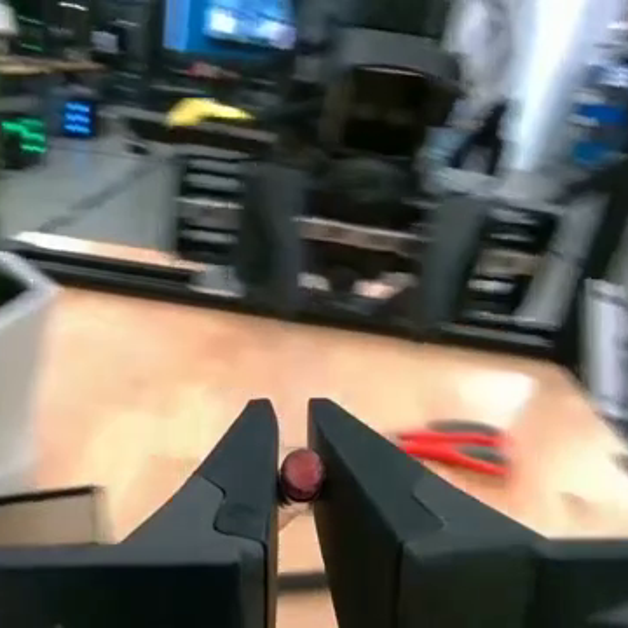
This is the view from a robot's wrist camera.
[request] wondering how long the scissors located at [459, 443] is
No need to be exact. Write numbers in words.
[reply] seventy-eight millimetres
